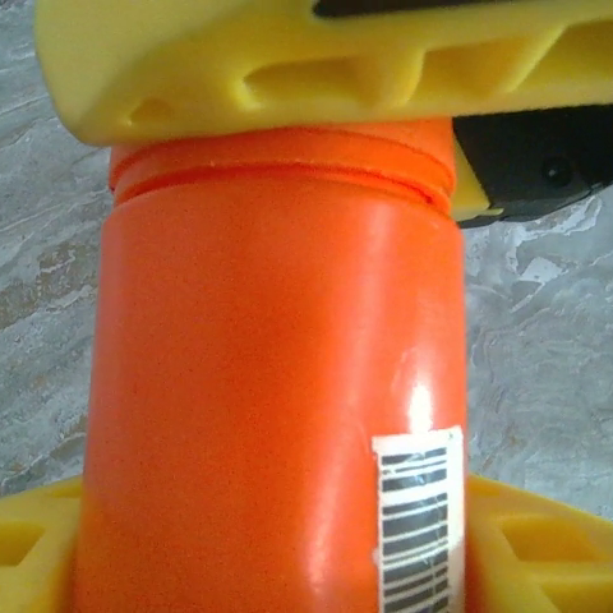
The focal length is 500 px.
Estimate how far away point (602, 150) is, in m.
0.09
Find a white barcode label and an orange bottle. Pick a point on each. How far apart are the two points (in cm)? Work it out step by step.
White barcode label: at (420, 556), depth ≈ 5.6 cm
Orange bottle: at (277, 401), depth ≈ 5.2 cm
Difference across the image ≈ 2.4 cm
Depth difference = 5.6 - 5.2 = 0.4 cm
Straight-line distance = √(difference across the image² + depth difference²) = √(2.4² + 0.4²) = 2.4 cm
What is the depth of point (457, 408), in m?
0.06
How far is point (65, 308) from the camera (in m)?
0.31
